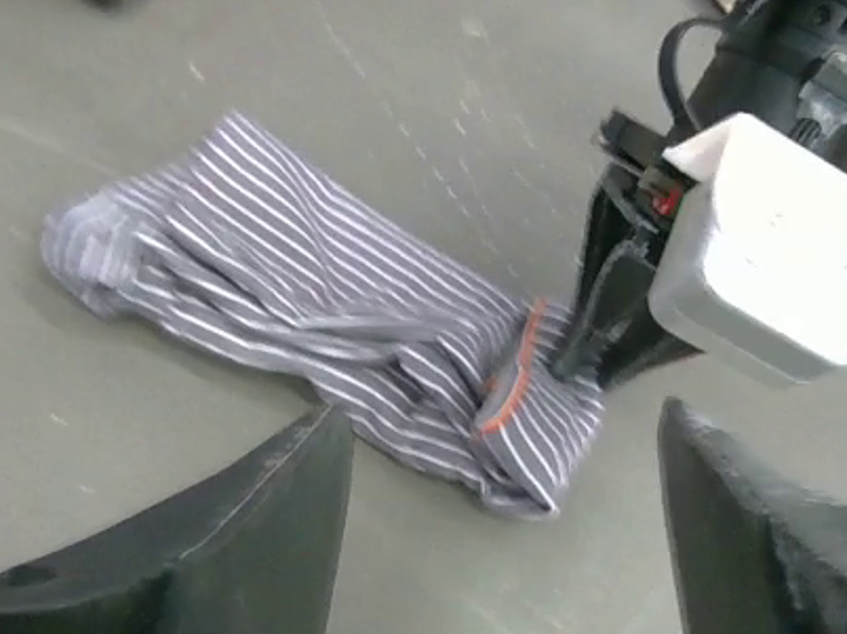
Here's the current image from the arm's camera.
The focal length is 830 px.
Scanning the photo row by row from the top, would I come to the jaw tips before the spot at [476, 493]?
yes

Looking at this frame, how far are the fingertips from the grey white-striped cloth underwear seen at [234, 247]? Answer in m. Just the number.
0.225

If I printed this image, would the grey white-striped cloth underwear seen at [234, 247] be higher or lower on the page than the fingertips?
higher

